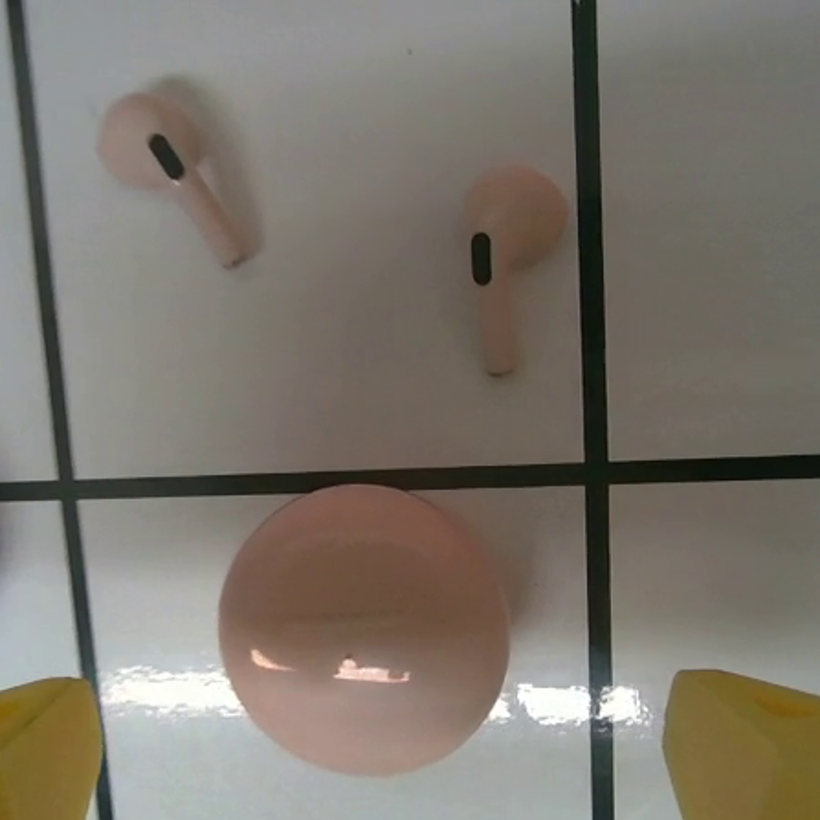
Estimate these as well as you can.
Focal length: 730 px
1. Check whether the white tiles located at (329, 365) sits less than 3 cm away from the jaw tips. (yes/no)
no
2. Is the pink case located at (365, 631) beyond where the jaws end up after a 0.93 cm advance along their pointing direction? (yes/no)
yes
